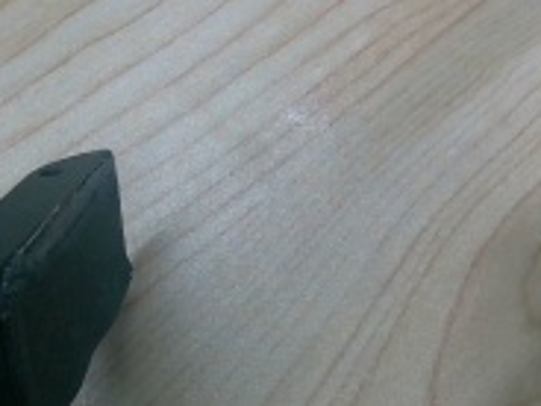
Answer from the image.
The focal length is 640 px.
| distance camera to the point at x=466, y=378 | 0.097 meters. |
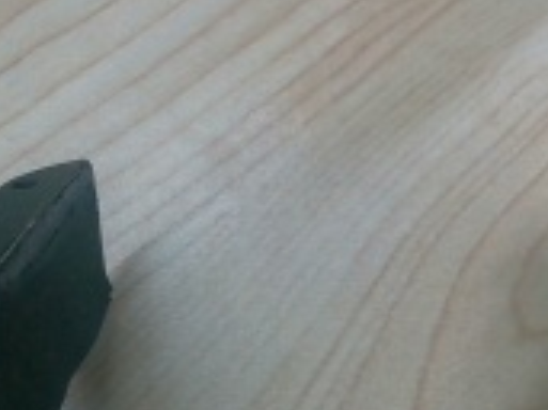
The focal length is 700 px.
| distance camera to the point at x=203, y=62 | 0.125 meters. |
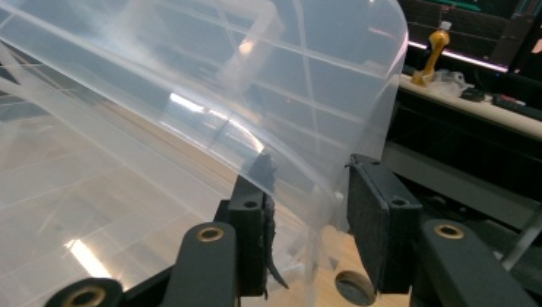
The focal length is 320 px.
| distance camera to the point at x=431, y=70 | 1.098 meters. |
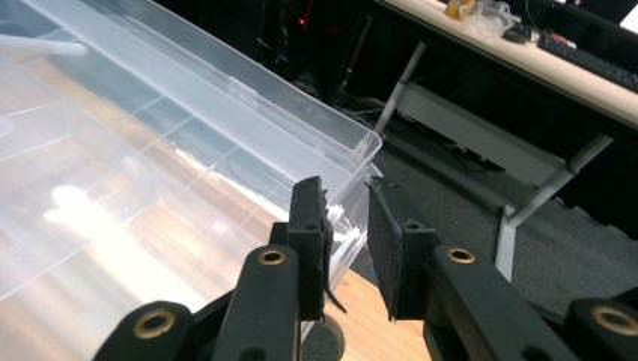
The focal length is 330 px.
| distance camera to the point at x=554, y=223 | 1.629 meters. |
